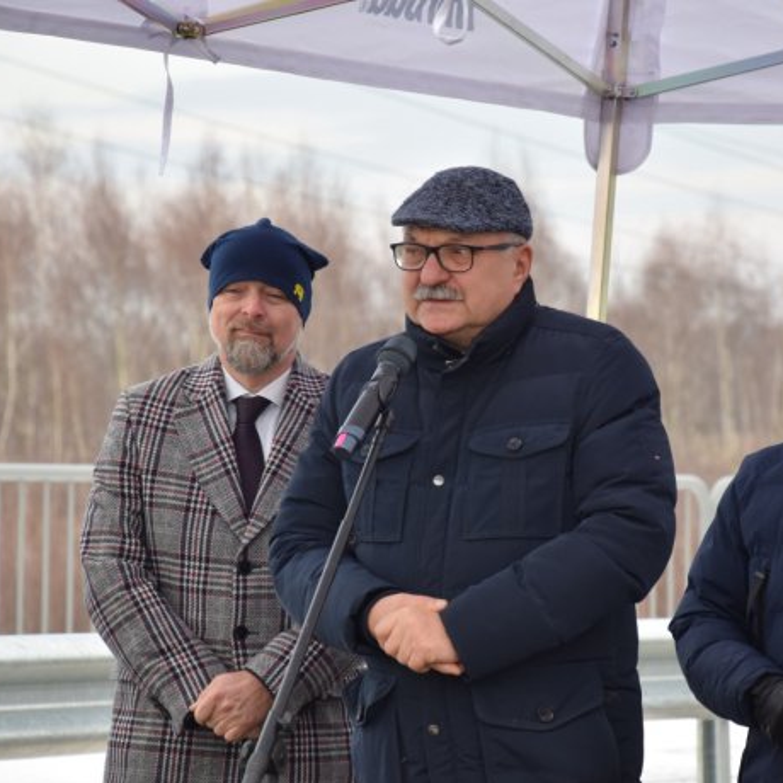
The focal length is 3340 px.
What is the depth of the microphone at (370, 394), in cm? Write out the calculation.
Opposite edges: (408, 335), (339, 454)
Physical size across the view: about 23.3 cm
Apparent size = sqrt((408 - 339)^2 + (454 - 335)^2) = 138 px
Depth = focal length * physical size / apparent size = 3340 * 23.3 / 138 = 563.9 cm
